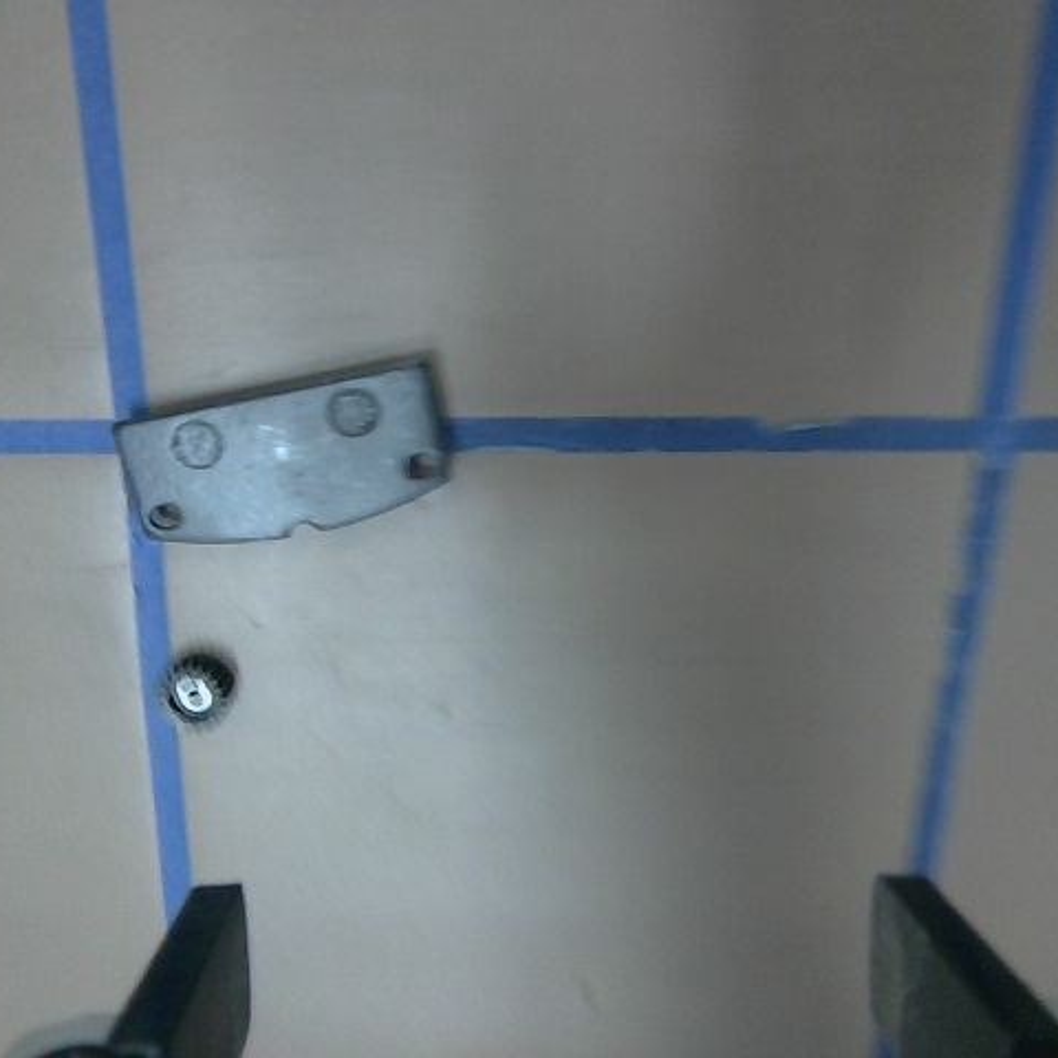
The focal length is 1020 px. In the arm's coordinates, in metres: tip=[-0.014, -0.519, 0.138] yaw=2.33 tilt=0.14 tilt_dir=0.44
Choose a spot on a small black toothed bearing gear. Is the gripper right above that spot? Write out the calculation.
Small black toothed bearing gear: pixel (199, 684)
Where the gripper would land: (539, 606)
Gap right in the image ≈ -0.103 m
Gap up in the image ≈ -0.022 m
Image right, in the arm's axes = (cos(yaw), sin(yaw)) = (cos(2.33), sin(2.33)) = (-0.688, 0.725)
Image up, in the arm's axes = (-sin(yaw), cos(yaw)) = (-0.725, -0.688)
Move = gap right * image right + gap up * image up = -0.103 * (-0.688, 0.725) + (-0.022) * (-0.725, -0.688) = (0.087, -0.060) m
Goal = tip + move = (-0.014, -0.519) + (0.087, -0.060) = (0.073, -0.579) m
Distance to move = sqrt(0.087^2 + (-0.060)^2) = 0.106 m
Lined up (within 0.02 m)? 0.106 >= 0.02, so no
